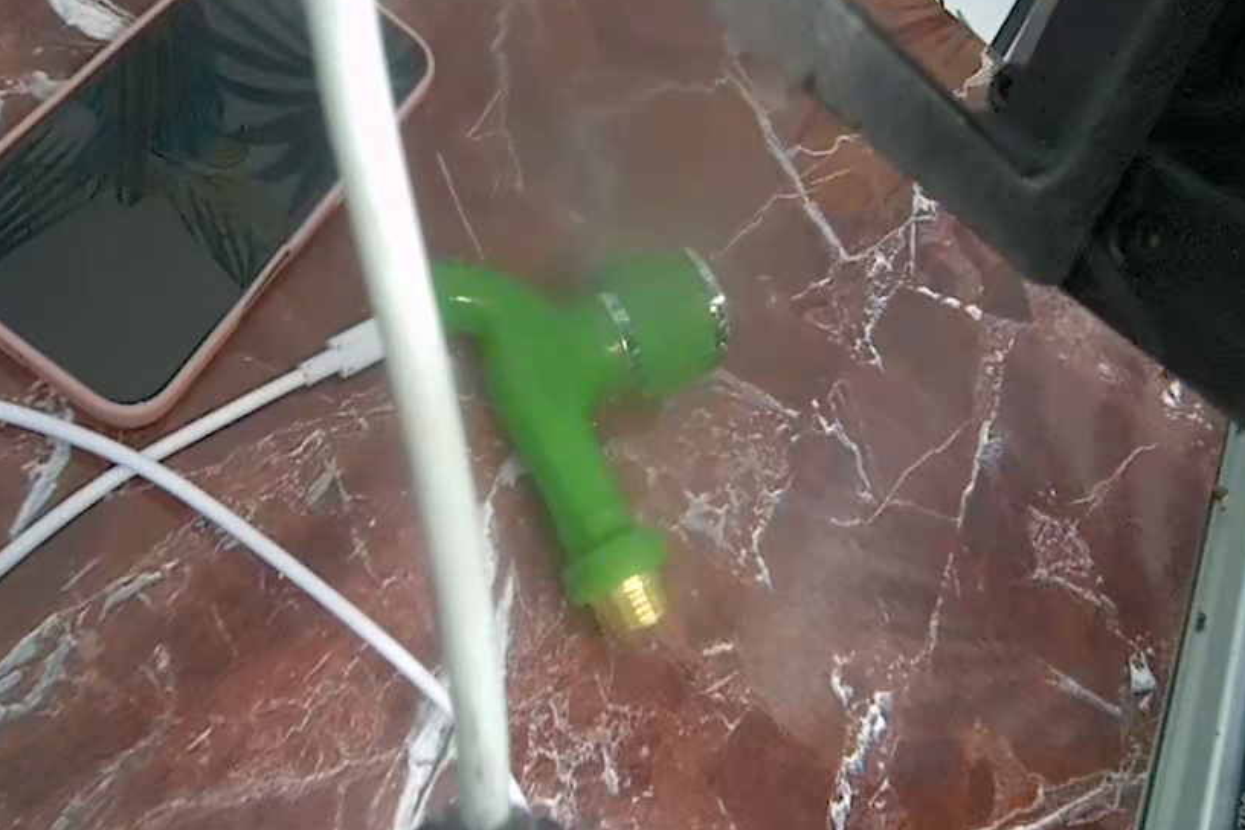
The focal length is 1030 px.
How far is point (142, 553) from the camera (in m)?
0.240
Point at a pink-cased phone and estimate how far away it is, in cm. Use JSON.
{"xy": [102, 408], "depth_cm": 24.3}
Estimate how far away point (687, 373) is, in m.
0.287
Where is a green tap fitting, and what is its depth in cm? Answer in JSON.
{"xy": [641, 331], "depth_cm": 28.0}
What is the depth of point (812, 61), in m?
0.107
